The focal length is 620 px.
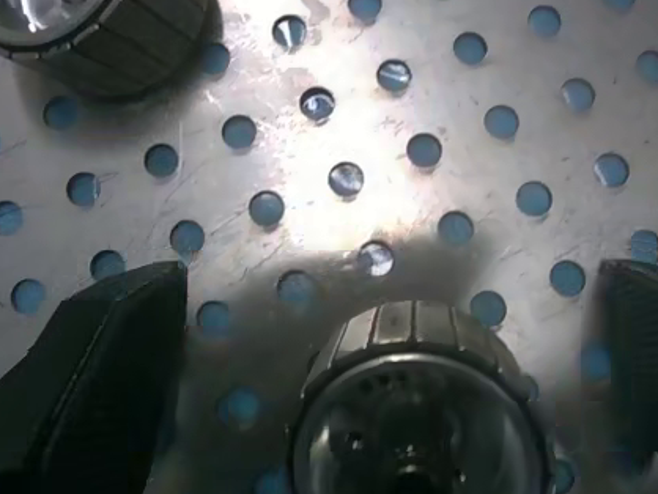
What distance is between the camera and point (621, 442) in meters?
0.100

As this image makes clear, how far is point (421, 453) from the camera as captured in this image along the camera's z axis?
3.17 inches

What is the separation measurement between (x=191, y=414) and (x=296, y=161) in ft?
0.152

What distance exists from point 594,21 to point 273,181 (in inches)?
2.53

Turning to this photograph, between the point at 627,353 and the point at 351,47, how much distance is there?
2.67 inches

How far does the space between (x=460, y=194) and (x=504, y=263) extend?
14 mm

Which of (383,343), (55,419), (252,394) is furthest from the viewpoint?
(252,394)

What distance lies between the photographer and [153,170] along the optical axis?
10.9 centimetres

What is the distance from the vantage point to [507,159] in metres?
0.107

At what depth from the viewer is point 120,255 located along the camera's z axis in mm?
107

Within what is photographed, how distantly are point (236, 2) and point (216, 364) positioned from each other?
6.5 centimetres

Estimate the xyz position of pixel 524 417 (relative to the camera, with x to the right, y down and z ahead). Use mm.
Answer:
(25, 22, 80)

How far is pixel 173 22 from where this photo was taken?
0.100 meters

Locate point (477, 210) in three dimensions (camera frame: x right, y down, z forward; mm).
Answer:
(25, -6, 106)

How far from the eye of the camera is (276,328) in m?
0.104

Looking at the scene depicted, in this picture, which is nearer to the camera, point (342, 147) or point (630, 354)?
point (630, 354)

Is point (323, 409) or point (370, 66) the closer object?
point (323, 409)

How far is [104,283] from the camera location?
0.087 meters

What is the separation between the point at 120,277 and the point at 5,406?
2.9 centimetres

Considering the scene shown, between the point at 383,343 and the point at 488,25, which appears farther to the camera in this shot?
the point at 488,25

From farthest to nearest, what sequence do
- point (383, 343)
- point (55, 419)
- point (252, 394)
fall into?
point (252, 394), point (383, 343), point (55, 419)

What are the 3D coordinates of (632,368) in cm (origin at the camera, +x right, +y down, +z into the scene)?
(4.3, 1.7, 8.8)

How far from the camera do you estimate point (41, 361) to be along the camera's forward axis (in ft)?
0.227
